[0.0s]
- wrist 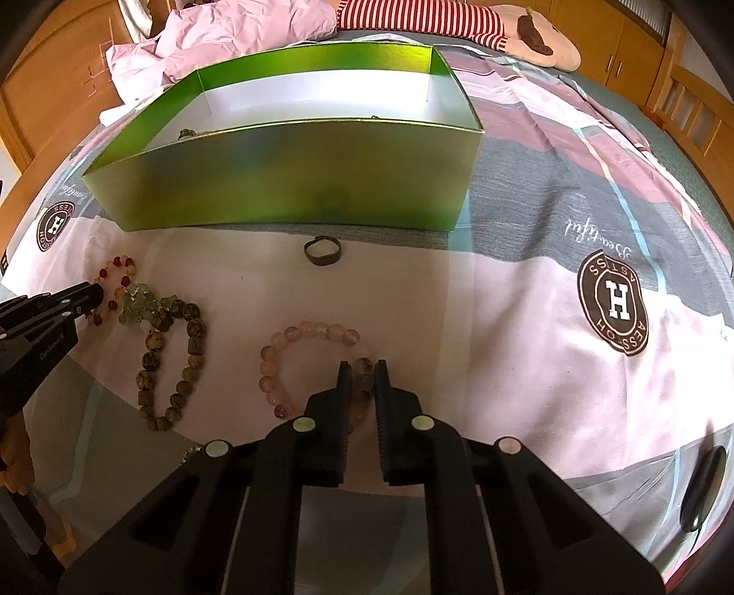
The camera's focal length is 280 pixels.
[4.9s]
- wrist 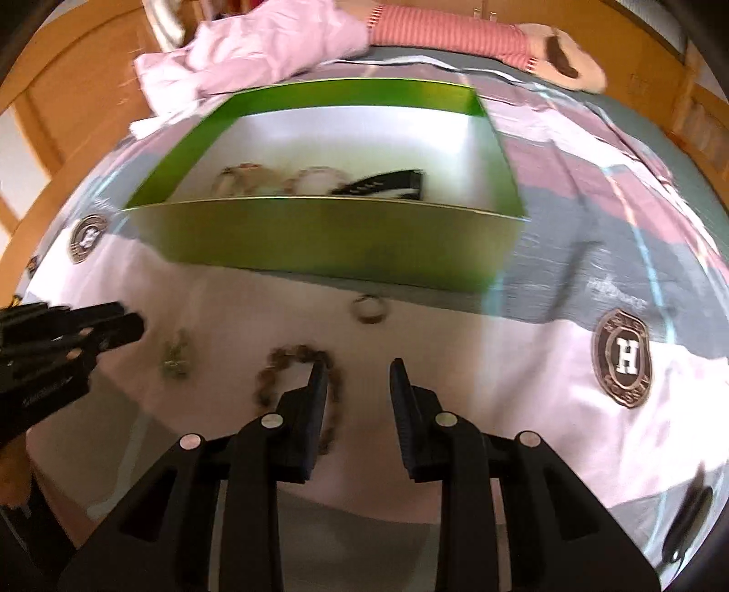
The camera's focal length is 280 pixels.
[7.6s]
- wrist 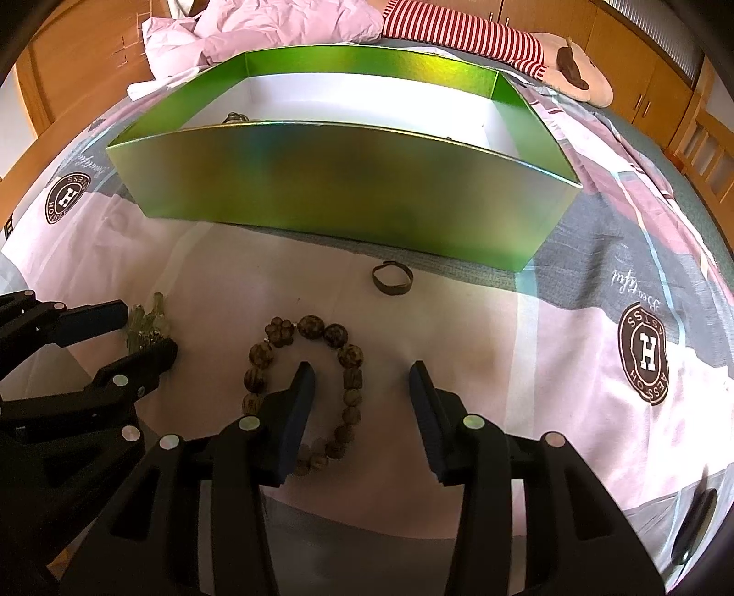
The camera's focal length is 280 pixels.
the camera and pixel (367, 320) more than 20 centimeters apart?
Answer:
Nope
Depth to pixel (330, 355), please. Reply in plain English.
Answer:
Pixel (330, 355) has a depth from the camera of 12.7 centimeters.
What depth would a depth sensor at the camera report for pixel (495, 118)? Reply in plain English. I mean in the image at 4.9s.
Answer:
The z-distance from the camera to pixel (495, 118) is 31.6 centimeters.
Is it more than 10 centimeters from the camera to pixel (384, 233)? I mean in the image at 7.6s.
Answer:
Yep
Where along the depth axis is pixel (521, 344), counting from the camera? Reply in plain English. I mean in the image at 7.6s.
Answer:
The range from the camera to pixel (521, 344) is 13.1 centimeters.
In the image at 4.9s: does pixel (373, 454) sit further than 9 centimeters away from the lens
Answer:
Yep
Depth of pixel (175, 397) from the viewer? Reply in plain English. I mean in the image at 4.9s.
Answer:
The distance from the camera to pixel (175, 397) is 15.4 centimeters.
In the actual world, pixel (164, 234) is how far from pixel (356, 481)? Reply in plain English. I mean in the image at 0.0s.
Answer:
A straight line from pixel (164, 234) to pixel (356, 481) would be 20.9 centimeters long.
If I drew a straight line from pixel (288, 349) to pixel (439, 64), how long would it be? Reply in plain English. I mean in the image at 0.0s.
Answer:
A straight line from pixel (288, 349) to pixel (439, 64) would be 25.5 centimeters long.
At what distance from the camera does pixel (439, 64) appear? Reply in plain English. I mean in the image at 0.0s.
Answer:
Looking through the camera, pixel (439, 64) is about 17.6 centimeters away.
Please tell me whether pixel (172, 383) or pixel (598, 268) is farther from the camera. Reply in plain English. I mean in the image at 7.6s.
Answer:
Looking at pixel (172, 383) and pixel (598, 268), the one further back is pixel (598, 268).
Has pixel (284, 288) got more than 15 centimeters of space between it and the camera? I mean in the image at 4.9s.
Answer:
Yep
